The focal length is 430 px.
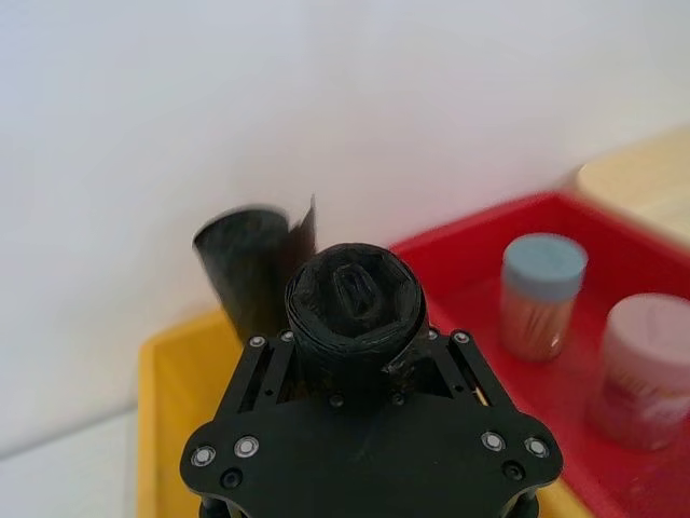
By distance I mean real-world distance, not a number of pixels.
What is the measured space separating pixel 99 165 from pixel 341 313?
9.22 inches

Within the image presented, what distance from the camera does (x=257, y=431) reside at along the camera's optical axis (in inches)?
4.76

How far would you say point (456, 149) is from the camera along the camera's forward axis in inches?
15.38

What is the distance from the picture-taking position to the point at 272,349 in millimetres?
158

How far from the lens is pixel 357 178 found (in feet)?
1.201

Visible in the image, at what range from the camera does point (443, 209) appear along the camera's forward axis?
0.423m

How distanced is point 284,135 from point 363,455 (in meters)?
0.258

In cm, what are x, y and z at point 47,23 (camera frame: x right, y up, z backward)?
(-16.2, 13.0, -23.0)

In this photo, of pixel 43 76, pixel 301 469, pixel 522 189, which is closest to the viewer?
pixel 301 469

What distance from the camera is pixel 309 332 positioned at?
0.415 ft

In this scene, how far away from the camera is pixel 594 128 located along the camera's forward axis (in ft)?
1.478

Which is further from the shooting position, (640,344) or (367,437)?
(640,344)

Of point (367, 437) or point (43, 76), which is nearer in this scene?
point (367, 437)

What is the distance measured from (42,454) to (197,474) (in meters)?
0.337

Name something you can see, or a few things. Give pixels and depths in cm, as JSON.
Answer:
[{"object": "garbage bag", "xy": [355, 297], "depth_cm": 13.2}]

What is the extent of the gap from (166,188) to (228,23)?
119mm

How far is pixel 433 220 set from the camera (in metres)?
0.425

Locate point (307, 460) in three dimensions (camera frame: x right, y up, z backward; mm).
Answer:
(-10, -53, -112)
